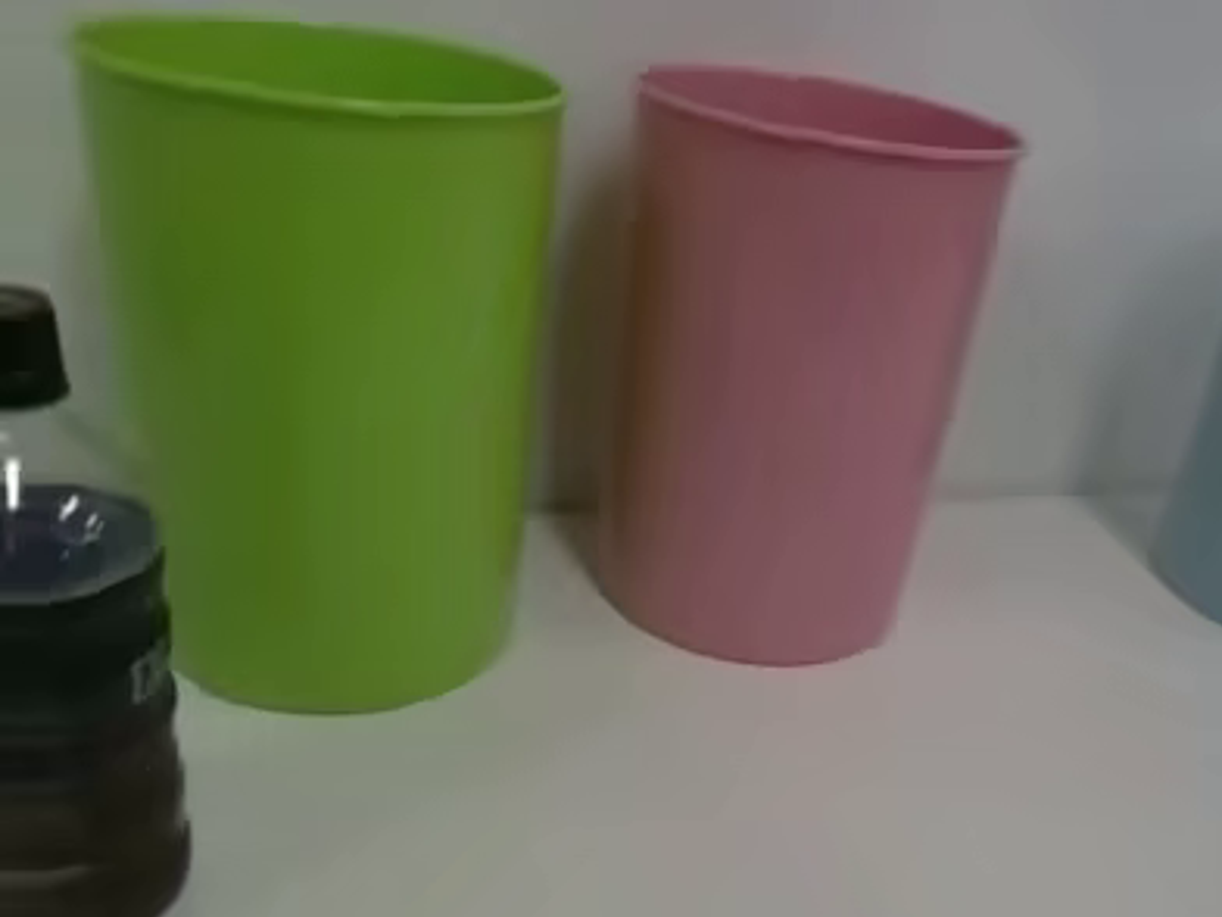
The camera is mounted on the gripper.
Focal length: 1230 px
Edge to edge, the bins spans 15.2 cm.
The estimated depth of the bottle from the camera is 29.9 cm.
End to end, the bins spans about 27.0 cm.
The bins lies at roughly 47.6 cm from the camera.
